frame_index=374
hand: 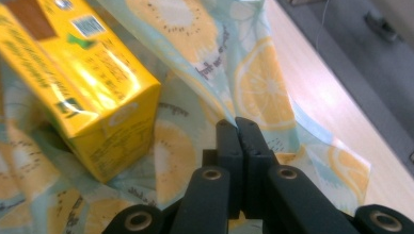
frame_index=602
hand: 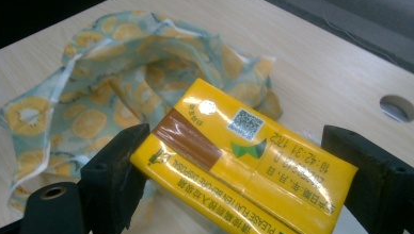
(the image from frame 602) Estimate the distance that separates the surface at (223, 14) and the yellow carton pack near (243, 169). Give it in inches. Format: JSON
{"answer_in": 18.1}

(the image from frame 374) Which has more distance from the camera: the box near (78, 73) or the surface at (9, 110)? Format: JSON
{"answer": "surface at (9, 110)"}

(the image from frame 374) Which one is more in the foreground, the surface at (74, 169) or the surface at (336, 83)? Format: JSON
{"answer": "surface at (74, 169)"}

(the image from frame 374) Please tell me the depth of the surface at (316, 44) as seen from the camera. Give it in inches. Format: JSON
{"answer_in": 59.6}

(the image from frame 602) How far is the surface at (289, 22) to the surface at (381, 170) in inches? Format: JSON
{"answer_in": 17.6}

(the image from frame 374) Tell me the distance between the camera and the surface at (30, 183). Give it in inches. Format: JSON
{"answer_in": 5.0}

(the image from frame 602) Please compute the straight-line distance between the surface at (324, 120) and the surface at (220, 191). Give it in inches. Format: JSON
{"answer_in": 12.1}

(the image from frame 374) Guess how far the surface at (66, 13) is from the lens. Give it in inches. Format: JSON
{"answer_in": 4.0}

